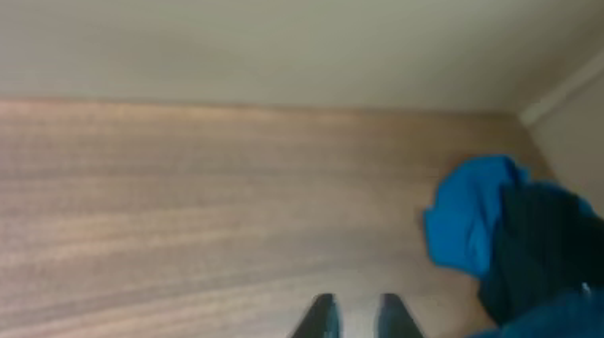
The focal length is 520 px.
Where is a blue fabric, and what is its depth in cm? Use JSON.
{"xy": [463, 216], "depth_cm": 72.8}
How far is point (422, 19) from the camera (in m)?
0.634
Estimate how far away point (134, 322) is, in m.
0.444
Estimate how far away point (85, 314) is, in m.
0.429
